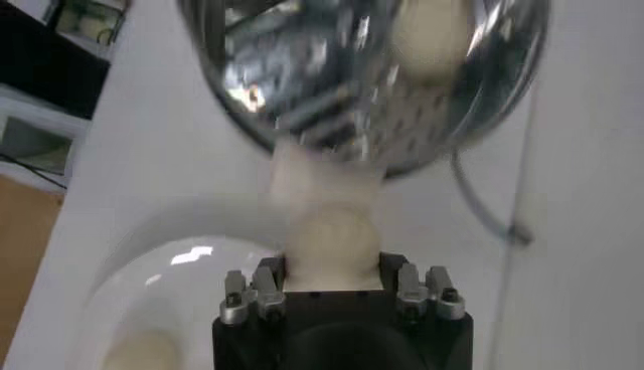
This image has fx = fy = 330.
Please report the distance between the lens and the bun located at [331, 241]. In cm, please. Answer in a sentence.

The bun located at [331, 241] lies at roughly 23.1 centimetres from the camera.

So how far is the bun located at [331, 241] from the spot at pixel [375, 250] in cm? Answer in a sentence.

In the real scene, the bun located at [331, 241] and the spot at pixel [375, 250] are separated by 3.3 centimetres, point to point.

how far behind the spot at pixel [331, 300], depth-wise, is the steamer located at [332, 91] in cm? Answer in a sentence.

The steamer located at [332, 91] sits deeper in the scene than the spot at pixel [331, 300], by 14.7 centimetres.

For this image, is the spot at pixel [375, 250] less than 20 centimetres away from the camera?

No.

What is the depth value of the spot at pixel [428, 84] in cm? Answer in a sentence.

Relative to the camera, the spot at pixel [428, 84] sits at a depth of 32.0 centimetres.

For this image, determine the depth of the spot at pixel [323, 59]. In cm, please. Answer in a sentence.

From the lens, the spot at pixel [323, 59] is about 31.0 centimetres away.

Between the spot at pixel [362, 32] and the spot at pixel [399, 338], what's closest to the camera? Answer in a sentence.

Between the spot at pixel [362, 32] and the spot at pixel [399, 338], the one more in the foreground is the spot at pixel [399, 338].

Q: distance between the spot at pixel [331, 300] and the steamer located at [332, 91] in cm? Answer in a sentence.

Between the spot at pixel [331, 300] and the steamer located at [332, 91], the distance is 20.8 centimetres.

